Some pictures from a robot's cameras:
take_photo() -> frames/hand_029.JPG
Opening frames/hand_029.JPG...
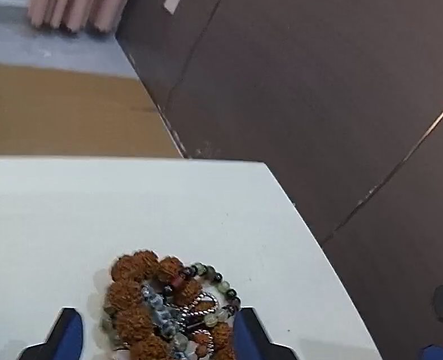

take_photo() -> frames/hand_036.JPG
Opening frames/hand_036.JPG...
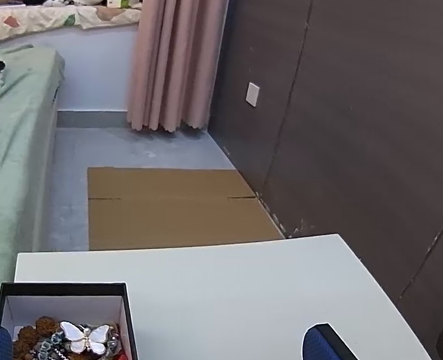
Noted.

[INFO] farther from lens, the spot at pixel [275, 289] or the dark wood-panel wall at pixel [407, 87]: The dark wood-panel wall at pixel [407, 87]
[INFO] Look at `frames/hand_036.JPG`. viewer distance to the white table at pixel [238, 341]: 30.6 centimetres
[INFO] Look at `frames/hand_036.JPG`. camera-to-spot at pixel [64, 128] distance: 167.8 centimetres
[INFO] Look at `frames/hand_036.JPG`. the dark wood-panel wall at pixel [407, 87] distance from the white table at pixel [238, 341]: 73.9 centimetres
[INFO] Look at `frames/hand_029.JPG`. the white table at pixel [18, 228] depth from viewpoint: 18.2 centimetres
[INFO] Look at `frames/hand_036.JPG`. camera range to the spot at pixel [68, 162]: 139.1 centimetres
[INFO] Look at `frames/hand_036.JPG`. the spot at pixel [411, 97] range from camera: 74.0 centimetres
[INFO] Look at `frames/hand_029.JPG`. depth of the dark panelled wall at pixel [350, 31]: 67.1 centimetres
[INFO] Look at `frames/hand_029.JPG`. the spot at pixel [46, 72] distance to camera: 110.4 centimetres
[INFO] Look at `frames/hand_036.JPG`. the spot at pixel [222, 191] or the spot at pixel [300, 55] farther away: The spot at pixel [222, 191]
